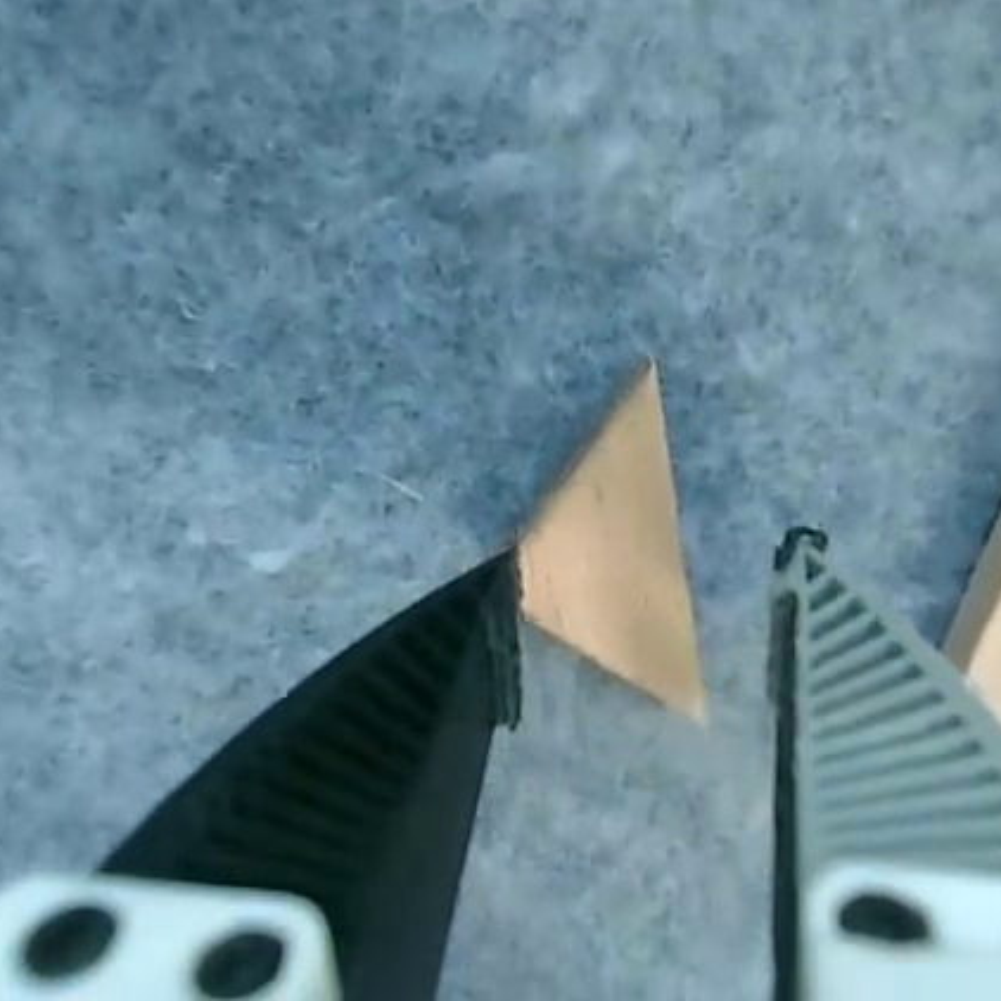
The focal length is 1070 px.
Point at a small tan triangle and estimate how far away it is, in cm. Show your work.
Location: (603, 556)
Endpoints: (521, 565), (678, 541)
Apparent span = √((678 − 521)² + (565 − 541)²) = 159 px
True span ≈ 2.0 cm
Depth = focal length × true span / apparent span = 1070 × 2.0 / 159 = 13.5 cm
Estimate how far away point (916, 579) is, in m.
0.137
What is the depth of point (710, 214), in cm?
12.4
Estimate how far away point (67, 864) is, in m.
0.160
